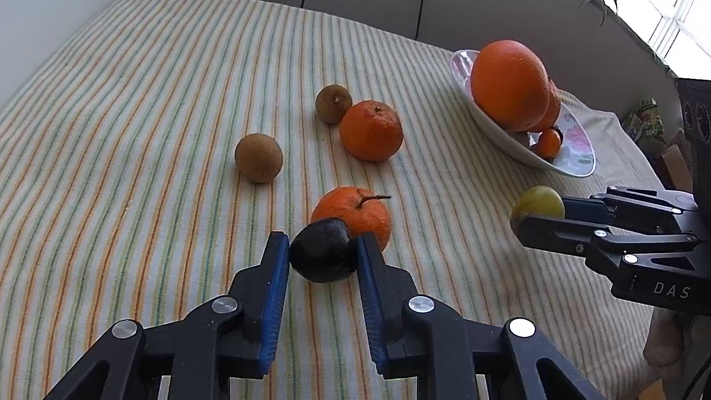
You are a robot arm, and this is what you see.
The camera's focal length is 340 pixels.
The vertical direction in the picture that takes the kiwi at (334, 99) to the plate at (575, 161) is down.
In terms of distance from the viewer, the plate at (575, 161) is, compared with the brown fruit at (258, 154), farther.
Which way the brown fruit at (258, 154) moves to reach the plate at (575, 161), left or right in the image: right.
Horizontal move in the image needed to bring the plate at (575, 161) to the kiwi at (334, 99): left.
